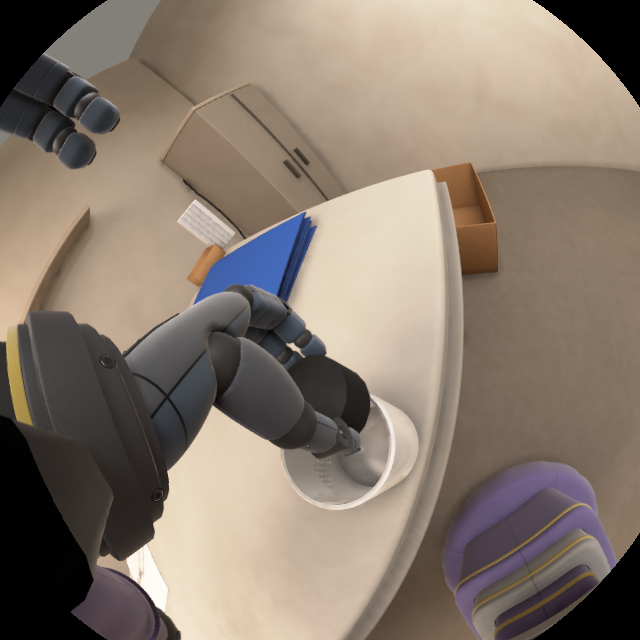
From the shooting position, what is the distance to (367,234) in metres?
0.384

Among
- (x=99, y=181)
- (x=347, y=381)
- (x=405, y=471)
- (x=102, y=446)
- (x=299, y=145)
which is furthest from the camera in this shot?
(x=299, y=145)

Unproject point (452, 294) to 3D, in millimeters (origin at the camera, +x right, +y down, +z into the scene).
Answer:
(184, -35, 285)

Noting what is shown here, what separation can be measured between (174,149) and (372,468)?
1.670 meters

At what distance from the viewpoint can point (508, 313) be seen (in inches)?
30.74

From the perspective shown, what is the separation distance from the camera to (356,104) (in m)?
1.056

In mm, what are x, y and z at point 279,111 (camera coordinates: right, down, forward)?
(-298, -1533, 1198)

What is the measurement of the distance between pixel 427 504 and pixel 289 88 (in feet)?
6.565

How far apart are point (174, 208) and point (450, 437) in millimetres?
1649

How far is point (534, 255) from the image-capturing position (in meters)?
0.772

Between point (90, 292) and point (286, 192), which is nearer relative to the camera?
point (90, 292)

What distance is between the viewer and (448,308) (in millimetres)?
273

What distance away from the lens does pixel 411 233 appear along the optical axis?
0.324 m

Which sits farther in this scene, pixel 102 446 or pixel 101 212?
pixel 101 212

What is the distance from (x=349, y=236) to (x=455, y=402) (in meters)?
0.329

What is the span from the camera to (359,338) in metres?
0.295

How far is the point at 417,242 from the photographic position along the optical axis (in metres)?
0.309

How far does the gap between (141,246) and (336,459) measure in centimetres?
142.1

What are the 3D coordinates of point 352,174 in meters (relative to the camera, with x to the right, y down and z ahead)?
(0.265, -1.188, 1.624)

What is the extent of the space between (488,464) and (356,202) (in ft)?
3.168

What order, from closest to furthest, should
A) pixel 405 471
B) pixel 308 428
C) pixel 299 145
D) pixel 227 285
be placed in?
pixel 308 428 < pixel 405 471 < pixel 227 285 < pixel 299 145

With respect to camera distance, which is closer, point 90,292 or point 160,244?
point 90,292

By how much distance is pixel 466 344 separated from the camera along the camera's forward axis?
0.855 metres
